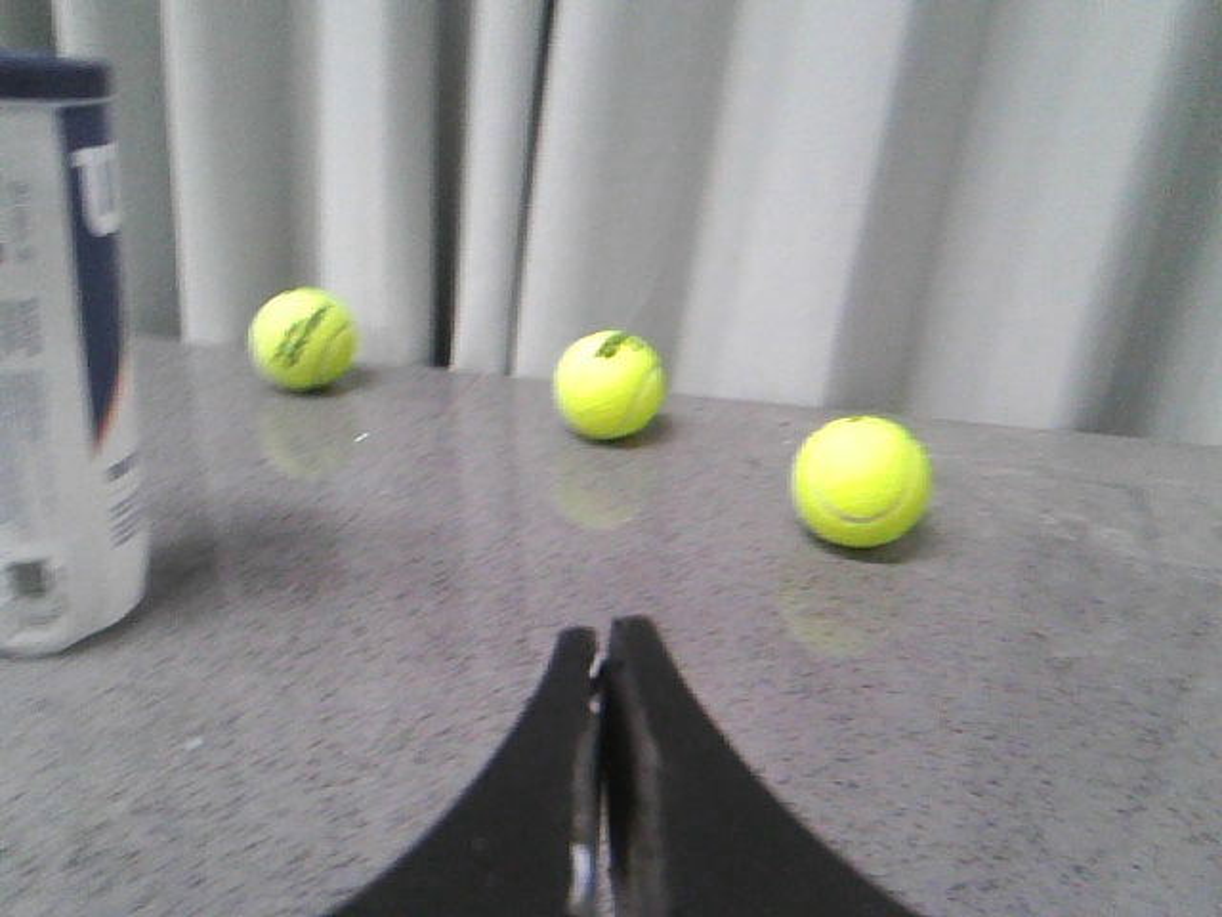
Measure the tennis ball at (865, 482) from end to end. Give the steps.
Physical size ≈ 6.7 cm
Endpoints: (791, 482), (930, 482)
Apparent size = 930 - 791 = 139 px
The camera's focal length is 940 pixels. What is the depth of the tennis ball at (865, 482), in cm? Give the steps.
Distance = focal length · physical size / apparent size = 940 · 6.7 / 139 = 45.3 cm
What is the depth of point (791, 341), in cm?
67.4
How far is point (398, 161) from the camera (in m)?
0.654
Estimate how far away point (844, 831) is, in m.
0.307
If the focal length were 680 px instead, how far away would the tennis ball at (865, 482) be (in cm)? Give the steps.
Distance = focal length · physical size / apparent size = 680 · 6.7 / 139 = 32.8 cm
